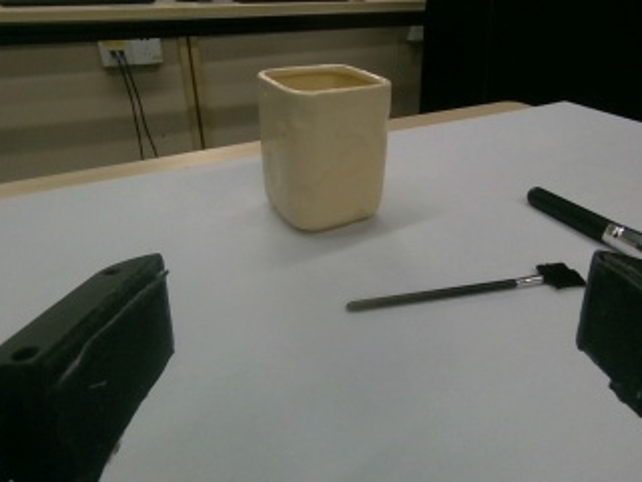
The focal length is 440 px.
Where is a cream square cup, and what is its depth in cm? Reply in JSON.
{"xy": [324, 103], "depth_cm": 28.2}
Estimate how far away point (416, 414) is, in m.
0.204
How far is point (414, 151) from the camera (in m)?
0.494
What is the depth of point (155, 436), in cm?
19.2
